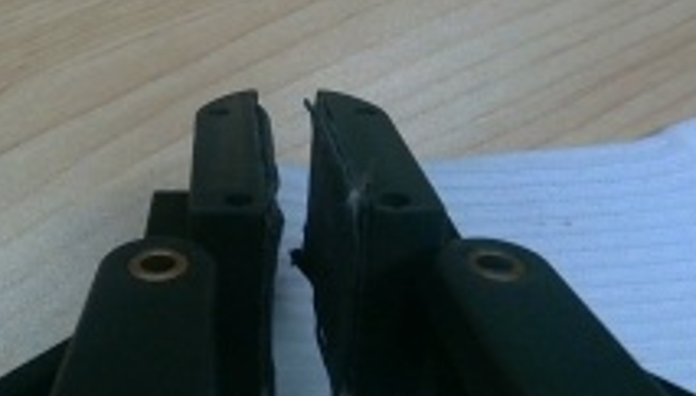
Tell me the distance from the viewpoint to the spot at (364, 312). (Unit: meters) 0.078 meters or so.
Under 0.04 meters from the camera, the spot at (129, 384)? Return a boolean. False
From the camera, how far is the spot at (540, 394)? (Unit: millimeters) Close to 58 millimeters.
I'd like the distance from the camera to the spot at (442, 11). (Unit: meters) Close to 0.165 meters.
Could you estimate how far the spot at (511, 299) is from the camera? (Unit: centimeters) Somewhere near 7.0 centimeters.
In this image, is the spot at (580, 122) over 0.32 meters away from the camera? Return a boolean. False
